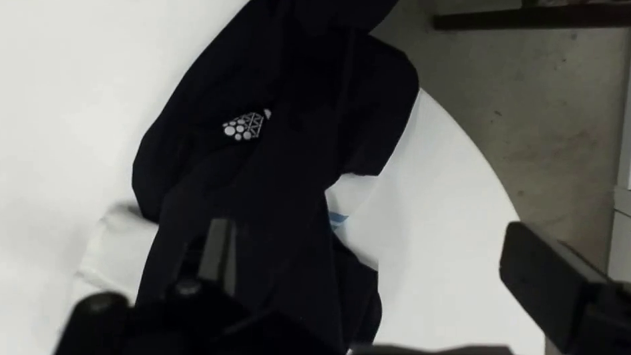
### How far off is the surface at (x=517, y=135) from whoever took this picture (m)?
About 1.42 metres.

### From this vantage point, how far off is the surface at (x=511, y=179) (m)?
About 1.45 metres.

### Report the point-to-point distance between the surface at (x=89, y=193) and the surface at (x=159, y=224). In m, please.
About 0.09 metres.

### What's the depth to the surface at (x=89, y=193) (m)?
About 0.47 metres.

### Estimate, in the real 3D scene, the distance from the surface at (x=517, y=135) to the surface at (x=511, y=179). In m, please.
About 0.13 metres.

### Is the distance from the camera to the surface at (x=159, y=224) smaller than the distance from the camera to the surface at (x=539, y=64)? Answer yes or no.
Yes.

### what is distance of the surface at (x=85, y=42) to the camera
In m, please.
About 0.43 metres.

